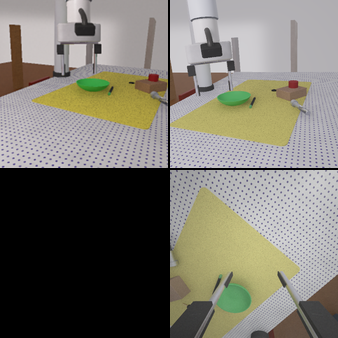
Q: Could you estimate how far pixel (207, 180) is from the camera?
A: roughly 6.7 inches
Q: Tell me the distance between the bowl seen at (235, 299) and the pencil seen at (217, 283).
A: roughly 3.8 inches
Q: Checking: how far is pixel (268, 197) from pixel (247, 239)?
A: roughly 4.7 inches
